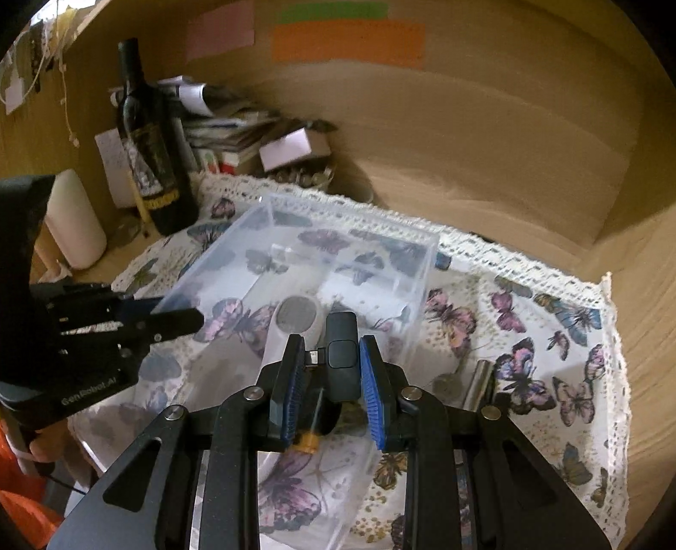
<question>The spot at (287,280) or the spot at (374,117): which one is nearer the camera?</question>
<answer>the spot at (287,280)</answer>
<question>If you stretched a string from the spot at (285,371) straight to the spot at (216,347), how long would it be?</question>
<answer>15.0 cm</answer>
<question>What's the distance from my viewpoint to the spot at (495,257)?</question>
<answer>27.7 cm</answer>
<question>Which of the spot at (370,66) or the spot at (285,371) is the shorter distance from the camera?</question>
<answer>the spot at (285,371)</answer>
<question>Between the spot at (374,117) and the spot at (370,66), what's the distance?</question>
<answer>7.4 cm</answer>
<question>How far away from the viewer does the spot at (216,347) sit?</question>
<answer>20.7 cm</answer>
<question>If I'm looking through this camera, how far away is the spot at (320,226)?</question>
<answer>30.1 cm</answer>
